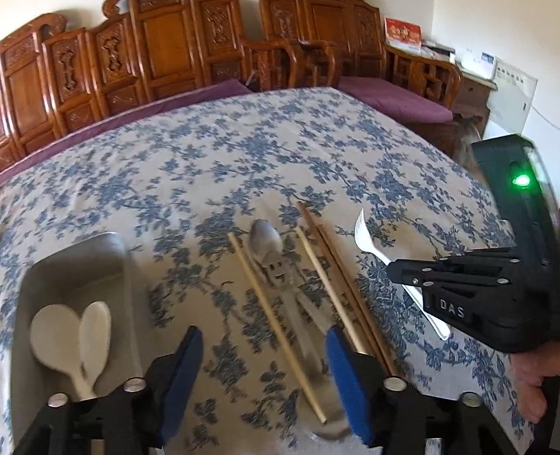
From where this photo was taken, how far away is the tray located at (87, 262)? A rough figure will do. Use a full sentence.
The tray located at (87, 262) appears at a camera distance of 21 centimetres.
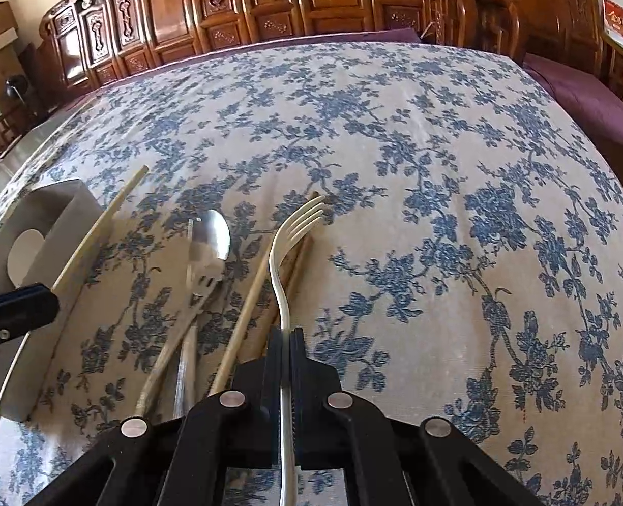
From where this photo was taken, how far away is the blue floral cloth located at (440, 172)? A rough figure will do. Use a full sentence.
The blue floral cloth located at (440, 172) appears at a camera distance of 23 centimetres.
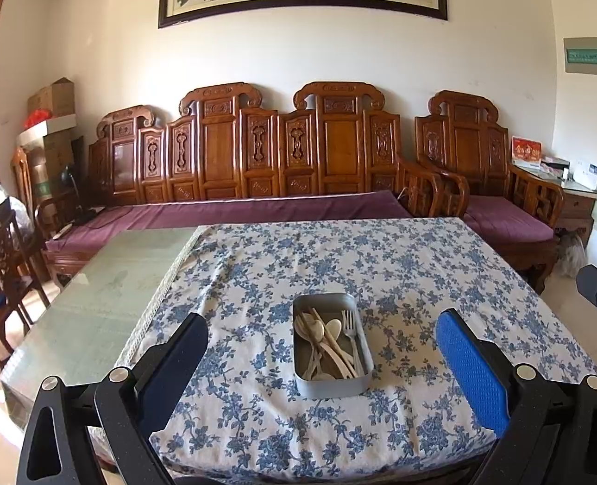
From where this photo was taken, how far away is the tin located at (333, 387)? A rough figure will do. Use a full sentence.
The tin located at (333, 387) appears at a camera distance of 39 centimetres.
